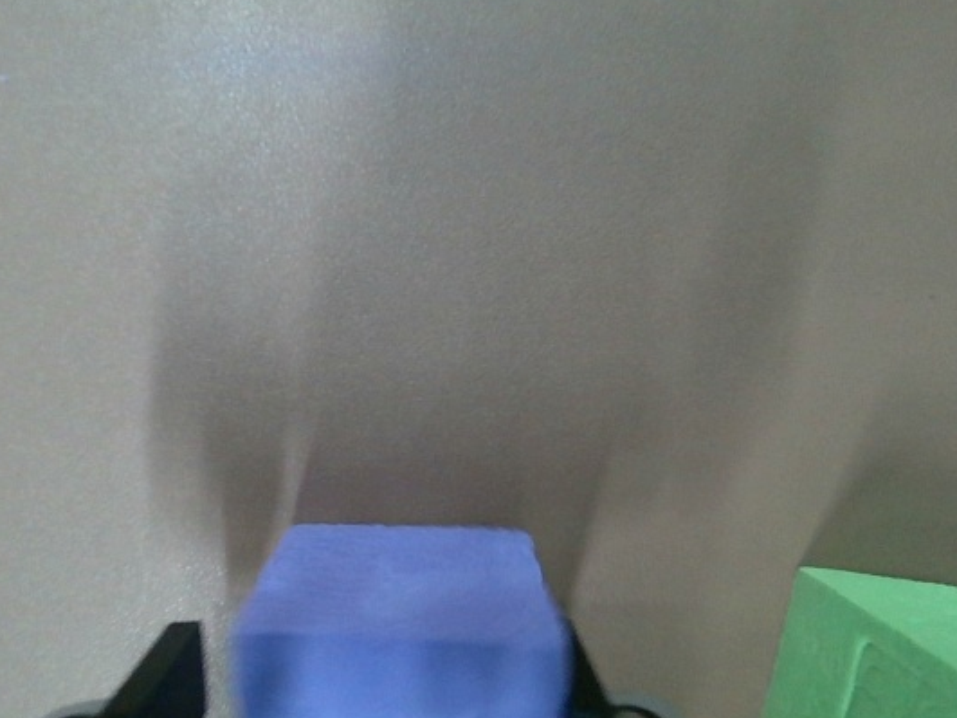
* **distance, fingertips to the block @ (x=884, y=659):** 4.5 in
